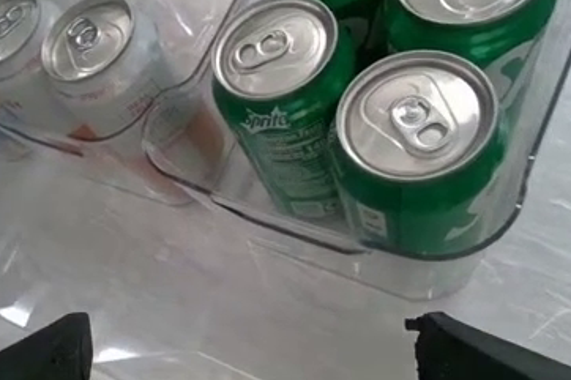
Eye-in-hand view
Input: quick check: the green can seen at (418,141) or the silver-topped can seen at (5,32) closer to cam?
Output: the green can
